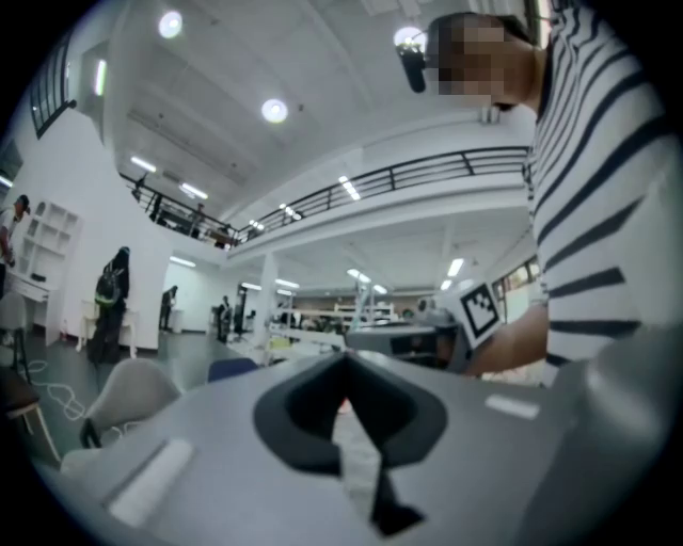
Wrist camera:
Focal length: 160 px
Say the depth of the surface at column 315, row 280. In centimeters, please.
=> I'd say 614.4 centimeters.
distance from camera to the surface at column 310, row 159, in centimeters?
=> It's about 371.0 centimeters away.
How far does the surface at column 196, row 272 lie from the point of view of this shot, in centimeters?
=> It's about 424.5 centimeters away.
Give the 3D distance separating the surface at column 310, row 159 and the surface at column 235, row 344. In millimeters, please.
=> 5970 millimeters
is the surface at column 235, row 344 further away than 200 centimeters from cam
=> yes
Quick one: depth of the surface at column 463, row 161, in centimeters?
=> About 185.0 centimeters from the camera.
